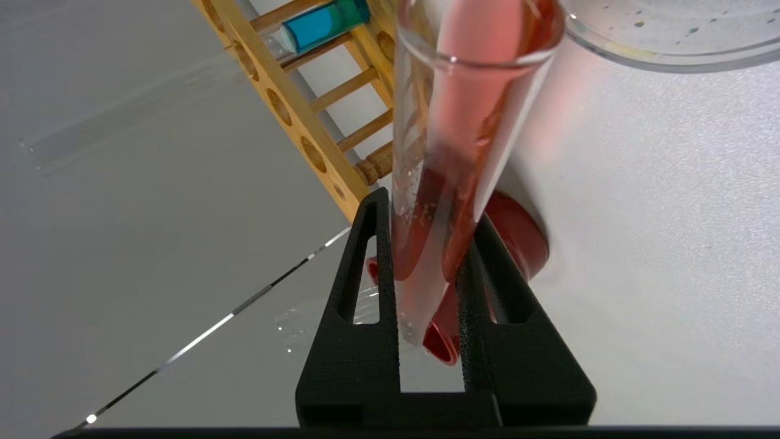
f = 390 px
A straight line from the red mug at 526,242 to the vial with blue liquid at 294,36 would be 17.2 centimetres long.
